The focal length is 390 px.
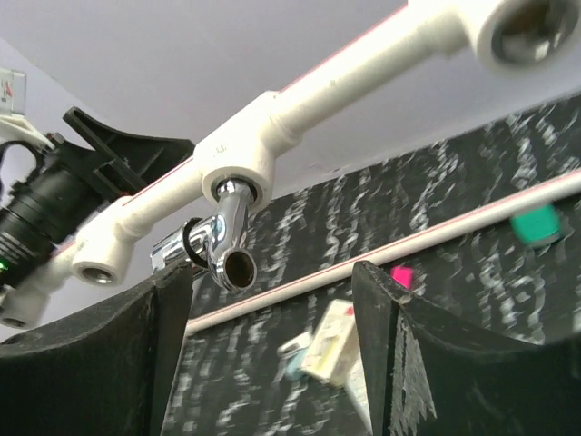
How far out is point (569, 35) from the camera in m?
0.137

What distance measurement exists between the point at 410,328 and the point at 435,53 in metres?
0.136

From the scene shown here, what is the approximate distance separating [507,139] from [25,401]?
67.9 centimetres

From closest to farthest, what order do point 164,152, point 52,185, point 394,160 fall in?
point 52,185 < point 164,152 < point 394,160

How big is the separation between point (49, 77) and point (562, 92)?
3.238 ft

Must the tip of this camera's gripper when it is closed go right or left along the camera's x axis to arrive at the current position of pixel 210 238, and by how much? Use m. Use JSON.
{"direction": "left", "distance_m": 0.030}

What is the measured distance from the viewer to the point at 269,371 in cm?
63.4

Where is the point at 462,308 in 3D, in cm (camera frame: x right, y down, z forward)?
(21.6, 11.3, 48.9)

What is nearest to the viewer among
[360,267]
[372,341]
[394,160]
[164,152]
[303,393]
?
[372,341]

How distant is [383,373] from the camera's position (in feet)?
0.333

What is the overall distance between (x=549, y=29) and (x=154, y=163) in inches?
12.55

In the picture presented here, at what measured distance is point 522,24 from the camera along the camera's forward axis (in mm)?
140

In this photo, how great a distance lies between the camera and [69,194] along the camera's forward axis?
13.41 inches

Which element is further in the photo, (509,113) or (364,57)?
(509,113)

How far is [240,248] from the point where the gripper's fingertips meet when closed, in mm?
31

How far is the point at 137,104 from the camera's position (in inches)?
34.19

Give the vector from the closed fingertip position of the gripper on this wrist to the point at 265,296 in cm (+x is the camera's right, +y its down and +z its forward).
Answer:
(-3.8, 12.5, 57.1)

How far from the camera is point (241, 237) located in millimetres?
183

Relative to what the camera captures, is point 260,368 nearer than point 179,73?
Yes

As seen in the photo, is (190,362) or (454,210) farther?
(190,362)

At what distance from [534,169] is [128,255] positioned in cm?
53.1

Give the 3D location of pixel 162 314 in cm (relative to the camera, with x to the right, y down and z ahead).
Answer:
(-3.7, 2.8, 11.2)

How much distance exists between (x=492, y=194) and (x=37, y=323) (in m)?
0.574

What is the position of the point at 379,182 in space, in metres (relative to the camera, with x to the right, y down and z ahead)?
(0.168, -0.067, 0.742)

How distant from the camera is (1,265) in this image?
1.028 ft

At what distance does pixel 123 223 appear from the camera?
28.4cm

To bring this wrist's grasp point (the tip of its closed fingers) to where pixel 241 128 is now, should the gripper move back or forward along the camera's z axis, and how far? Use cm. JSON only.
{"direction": "forward", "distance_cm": 6.4}
